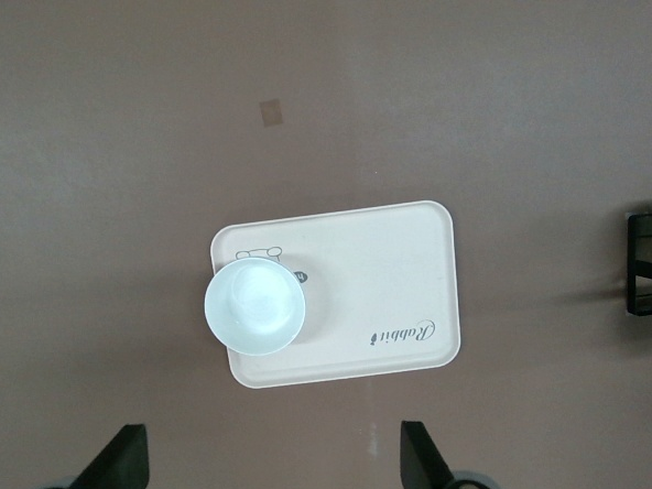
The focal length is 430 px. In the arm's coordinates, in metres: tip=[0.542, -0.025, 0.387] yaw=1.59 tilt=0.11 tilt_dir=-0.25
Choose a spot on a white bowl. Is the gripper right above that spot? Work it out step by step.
White bowl: at (253, 300)
Spot straight below the gripper: (303, 258)
Error right in the picture ≈ -0.063 m
Error up in the picture ≈ -0.049 m
Picture right, in the arm's axes = (cos(yaw), sin(yaw)) = (cos(1.59), sin(1.59)) = (-0.019, 1.000)
Picture up, in the arm's axes = (-sin(yaw), cos(yaw)) = (-1.000, -0.019)
Move = error right * picture right + error up * picture up = -0.063 * (-0.019, 1.000) + (-0.049) * (-1.000, -0.019) = (0.050, -0.062) m
Target = tip + move = (0.542, -0.025) + (0.050, -0.062) = (0.592, -0.087) m
Distance to move = sqrt(0.050^2 + (-0.062)^2) = 0.080 m
Lined up (within 0.02 m)? 0.080 >= 0.02, so no
